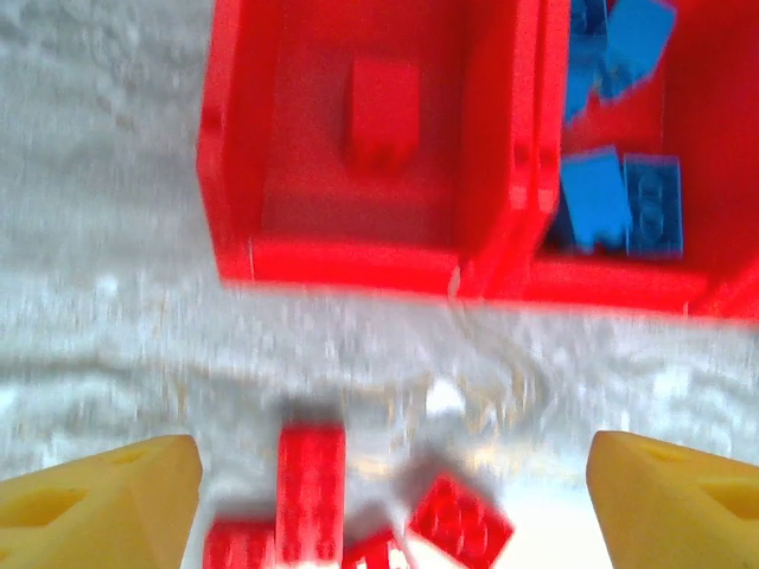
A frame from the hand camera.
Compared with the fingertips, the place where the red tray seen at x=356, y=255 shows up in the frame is higher.
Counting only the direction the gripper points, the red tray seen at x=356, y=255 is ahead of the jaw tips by 11.6 centimetres.
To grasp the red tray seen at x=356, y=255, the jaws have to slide left.
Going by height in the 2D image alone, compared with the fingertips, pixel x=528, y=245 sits higher.
